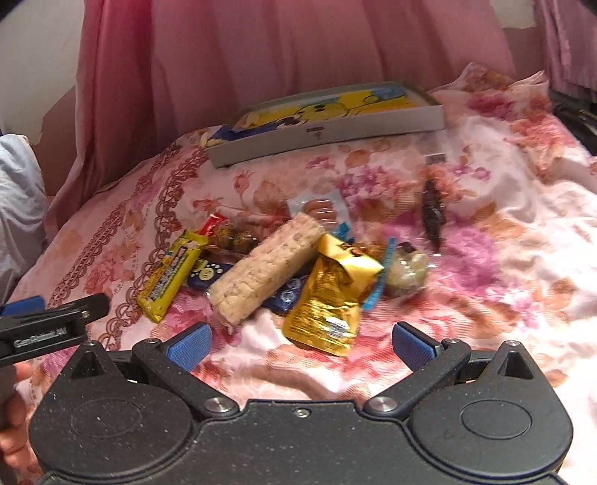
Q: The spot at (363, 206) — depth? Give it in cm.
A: ~31.5 cm
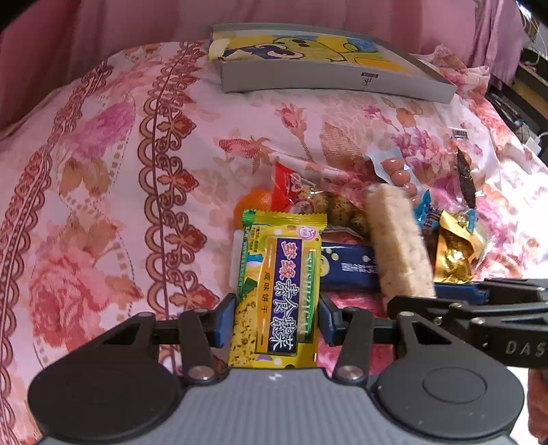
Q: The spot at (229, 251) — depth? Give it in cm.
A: ~18.6 cm
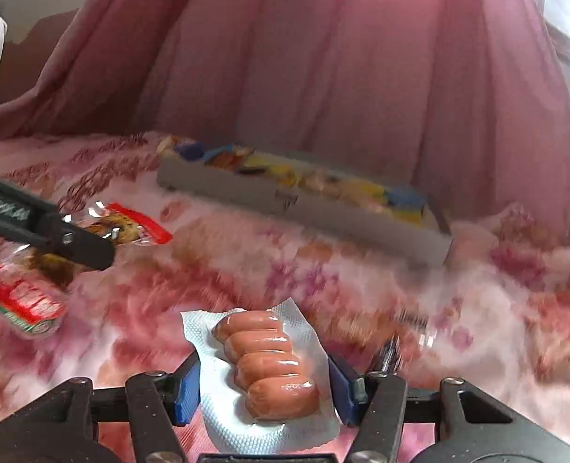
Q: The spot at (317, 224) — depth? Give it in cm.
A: ~36.5 cm
